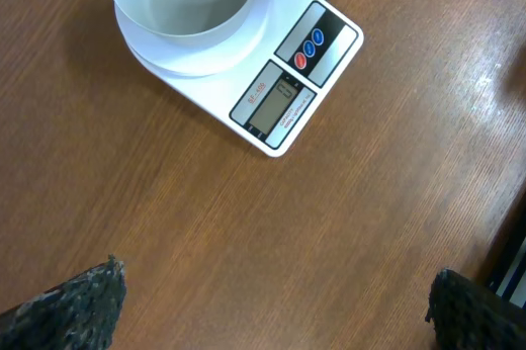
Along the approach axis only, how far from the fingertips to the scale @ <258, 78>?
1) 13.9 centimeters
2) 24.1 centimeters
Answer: 2
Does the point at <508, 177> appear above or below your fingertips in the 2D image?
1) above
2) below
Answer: 1
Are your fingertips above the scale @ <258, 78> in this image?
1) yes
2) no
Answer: 2
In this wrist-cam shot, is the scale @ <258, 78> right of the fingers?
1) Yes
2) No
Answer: 2
